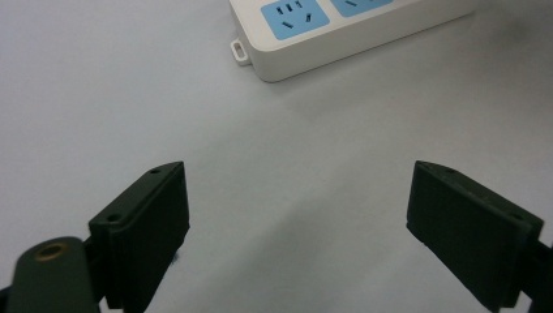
I want to know how far point column 146, row 22 is from point column 235, row 144. Measure in inches.
Approx. 5.6 inches
Is point column 351, row 151 in excess of 9 inches from the lens?
No
Depth check: which is nearer the camera, point column 88, row 65 or point column 427, row 200?
Point column 427, row 200
Point column 88, row 65 and point column 37, row 106: distance (inches)?
Approx. 1.8 inches
From the camera's point of view, is point column 235, row 144 more than 14 inches away?
No
How far off is point column 504, row 243 from whoever took this picture (inches)?
Approx. 2.5 inches
Is point column 146, row 22 in excess of 4 inches from the lens?
Yes
Point column 427, row 200 from point column 351, row 151, distance (inches)?
Approx. 2.9 inches
